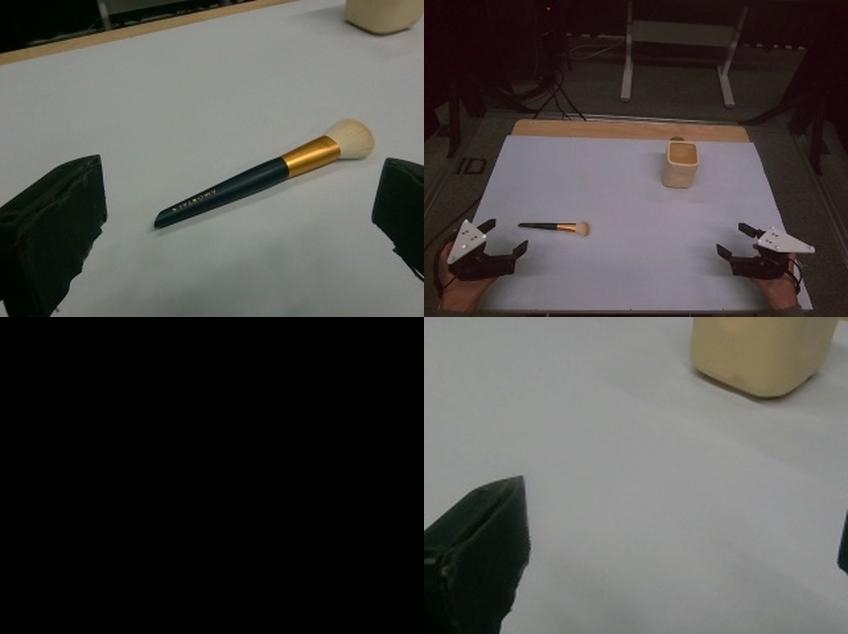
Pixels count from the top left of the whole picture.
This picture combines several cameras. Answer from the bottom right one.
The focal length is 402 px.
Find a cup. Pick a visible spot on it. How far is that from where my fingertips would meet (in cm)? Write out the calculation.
Where the fingertips would meet: at (676, 505), depth ≈ 11.2 cm
Cup: at (769, 319), depth ≈ 23.5 cm
Forward = object depth − fingertip depth = 23.5 − 11.2 = 12.3 cm
Right of the fingertips ≈ 6.5 cm
Down from the fingertips ≈ -10.2 cm
Straight-line distance = √(forward² + right² + down²) = √(12.3² + 6.5² + (-10.2)²) = 17.3 cm
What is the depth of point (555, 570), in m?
0.180
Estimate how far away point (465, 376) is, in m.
0.309
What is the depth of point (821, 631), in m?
0.158
